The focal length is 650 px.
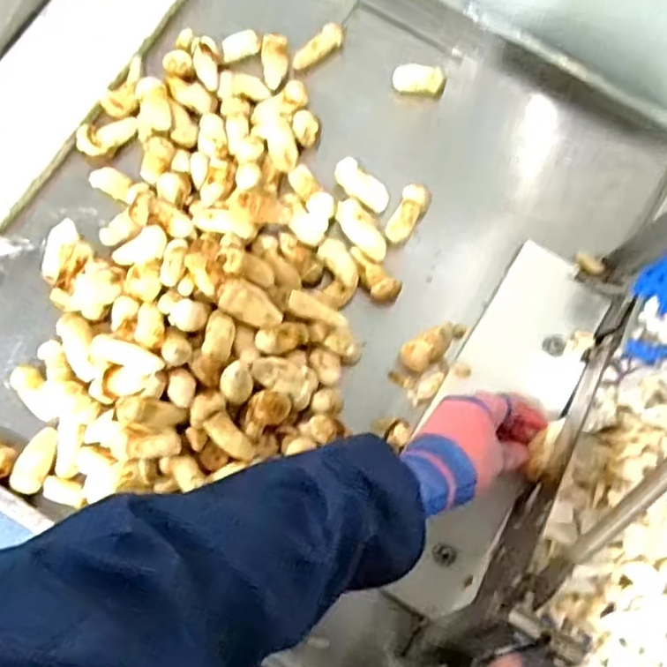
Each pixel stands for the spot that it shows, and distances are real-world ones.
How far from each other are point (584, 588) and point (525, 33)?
58.8 cm

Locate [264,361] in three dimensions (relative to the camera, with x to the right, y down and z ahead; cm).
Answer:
(-5.4, 2.1, 50.1)

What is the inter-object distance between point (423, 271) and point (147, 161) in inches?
10.45

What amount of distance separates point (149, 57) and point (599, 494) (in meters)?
0.66

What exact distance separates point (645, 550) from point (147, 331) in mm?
584

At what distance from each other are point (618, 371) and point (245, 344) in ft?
1.70

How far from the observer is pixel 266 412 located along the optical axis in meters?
0.49

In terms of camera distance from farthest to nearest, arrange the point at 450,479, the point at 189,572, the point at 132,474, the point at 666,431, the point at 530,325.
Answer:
the point at 666,431 → the point at 530,325 → the point at 132,474 → the point at 450,479 → the point at 189,572

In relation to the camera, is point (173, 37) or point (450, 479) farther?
point (173, 37)

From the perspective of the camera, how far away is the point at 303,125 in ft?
1.93

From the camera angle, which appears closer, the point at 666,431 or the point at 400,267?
the point at 400,267

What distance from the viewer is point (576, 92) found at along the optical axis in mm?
632

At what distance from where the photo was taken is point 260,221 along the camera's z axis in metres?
0.54

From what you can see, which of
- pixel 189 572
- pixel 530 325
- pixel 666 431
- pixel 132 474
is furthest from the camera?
pixel 666 431

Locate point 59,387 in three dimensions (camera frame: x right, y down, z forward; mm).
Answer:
(-219, 43, 518)

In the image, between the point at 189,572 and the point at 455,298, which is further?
the point at 455,298

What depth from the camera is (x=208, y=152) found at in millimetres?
578

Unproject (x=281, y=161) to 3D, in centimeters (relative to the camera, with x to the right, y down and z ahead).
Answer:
(-4.7, -15.4, 57.7)

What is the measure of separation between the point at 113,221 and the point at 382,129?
0.856ft

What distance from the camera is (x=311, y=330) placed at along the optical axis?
54.0 cm

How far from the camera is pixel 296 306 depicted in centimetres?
53.5

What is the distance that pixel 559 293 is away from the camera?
57.5cm

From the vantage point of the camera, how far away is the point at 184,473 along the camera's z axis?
500 millimetres
